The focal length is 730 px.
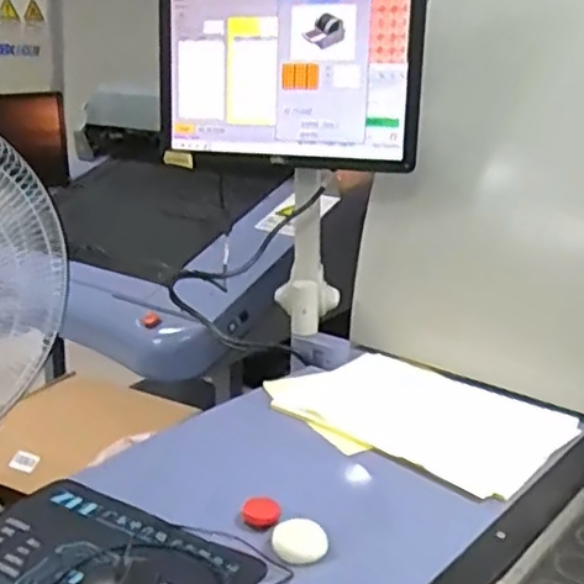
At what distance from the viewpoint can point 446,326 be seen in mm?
1060

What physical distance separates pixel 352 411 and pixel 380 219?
299 mm

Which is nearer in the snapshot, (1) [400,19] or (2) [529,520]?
(2) [529,520]

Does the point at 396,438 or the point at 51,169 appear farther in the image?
the point at 51,169

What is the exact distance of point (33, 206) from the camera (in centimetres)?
99.2

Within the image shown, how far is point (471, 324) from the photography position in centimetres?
103.9

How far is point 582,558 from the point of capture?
681 millimetres

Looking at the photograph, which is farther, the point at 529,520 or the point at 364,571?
the point at 529,520

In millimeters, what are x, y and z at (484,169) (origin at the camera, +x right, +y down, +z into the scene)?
(266, -169, 1023)

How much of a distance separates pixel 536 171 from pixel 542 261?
0.12 m

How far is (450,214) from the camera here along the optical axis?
1.03 m

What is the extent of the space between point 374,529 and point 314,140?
0.54 m

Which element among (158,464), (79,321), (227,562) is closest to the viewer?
(227,562)

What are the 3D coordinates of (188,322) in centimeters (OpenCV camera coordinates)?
(-23.9, 7.1, 168.2)

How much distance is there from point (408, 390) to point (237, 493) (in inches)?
13.13

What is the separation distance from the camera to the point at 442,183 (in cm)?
102.6

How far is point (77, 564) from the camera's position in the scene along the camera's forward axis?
2.078 feet

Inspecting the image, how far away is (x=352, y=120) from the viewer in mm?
997

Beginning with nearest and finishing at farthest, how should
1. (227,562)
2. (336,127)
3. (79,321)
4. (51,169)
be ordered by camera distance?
(227,562) → (336,127) → (79,321) → (51,169)

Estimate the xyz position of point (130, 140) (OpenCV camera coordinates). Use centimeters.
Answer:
(-54.2, -50.9, 242.8)

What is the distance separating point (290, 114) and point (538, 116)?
34.1cm

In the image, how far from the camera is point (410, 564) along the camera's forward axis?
0.67 m

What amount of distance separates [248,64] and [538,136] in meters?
0.41
